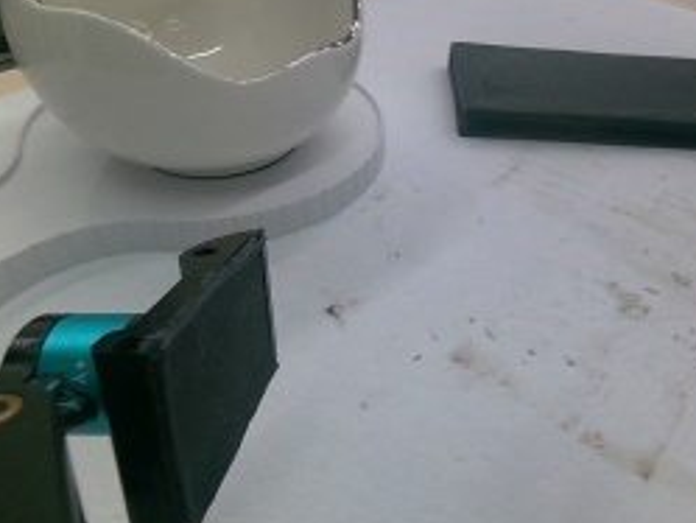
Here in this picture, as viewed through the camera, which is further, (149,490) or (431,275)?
(431,275)

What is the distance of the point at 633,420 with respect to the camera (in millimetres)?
185

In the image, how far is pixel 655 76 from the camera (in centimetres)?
35.8

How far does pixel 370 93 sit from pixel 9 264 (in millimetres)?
225

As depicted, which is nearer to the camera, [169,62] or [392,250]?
[169,62]

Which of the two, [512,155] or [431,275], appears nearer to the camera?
[431,275]

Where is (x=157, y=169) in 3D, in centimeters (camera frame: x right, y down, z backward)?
(-8.1, -4.0, -27.6)

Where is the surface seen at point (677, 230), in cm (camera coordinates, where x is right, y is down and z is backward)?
(15.7, -1.5, -26.9)

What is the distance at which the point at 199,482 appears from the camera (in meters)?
0.08

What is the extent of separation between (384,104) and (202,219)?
161 millimetres

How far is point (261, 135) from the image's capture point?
9.48 inches

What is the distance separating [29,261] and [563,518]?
202 millimetres

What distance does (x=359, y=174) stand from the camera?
28.4 centimetres

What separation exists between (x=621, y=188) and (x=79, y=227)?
9.80 inches

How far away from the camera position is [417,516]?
16.3cm

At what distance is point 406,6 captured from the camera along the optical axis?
50.9 cm

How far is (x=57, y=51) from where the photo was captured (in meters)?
0.22
